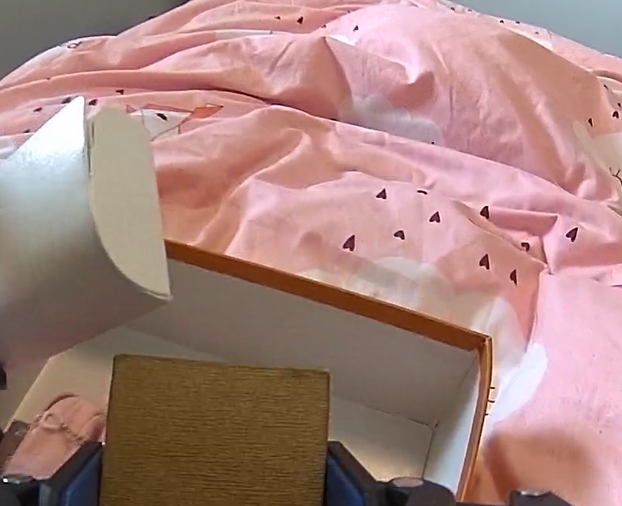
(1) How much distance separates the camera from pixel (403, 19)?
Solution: 71.3 cm
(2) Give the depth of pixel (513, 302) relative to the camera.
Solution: 46.6 cm
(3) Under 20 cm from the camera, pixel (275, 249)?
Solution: no
